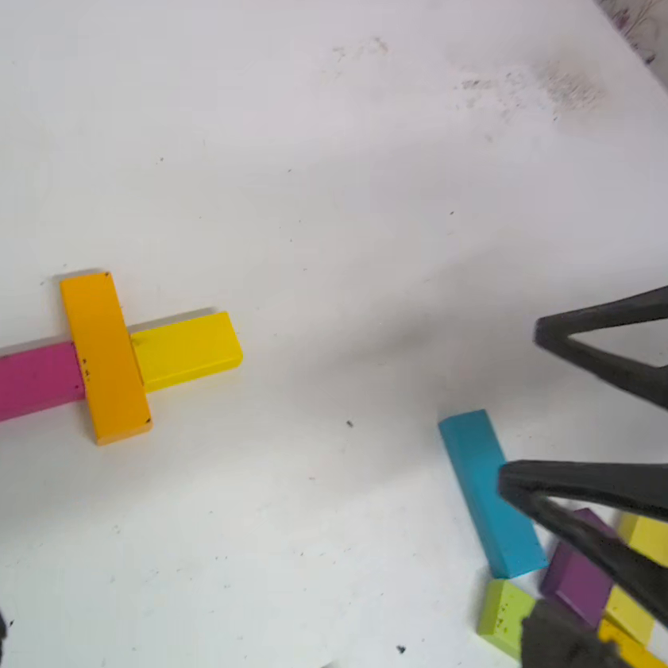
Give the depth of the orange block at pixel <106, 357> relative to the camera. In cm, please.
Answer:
29.2 cm
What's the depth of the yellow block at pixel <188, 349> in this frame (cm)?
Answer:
30.8 cm
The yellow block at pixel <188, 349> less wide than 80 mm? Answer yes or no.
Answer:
yes
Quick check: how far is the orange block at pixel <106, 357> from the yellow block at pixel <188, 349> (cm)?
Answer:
4.5 cm
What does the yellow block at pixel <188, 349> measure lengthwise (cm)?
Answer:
5.9 cm
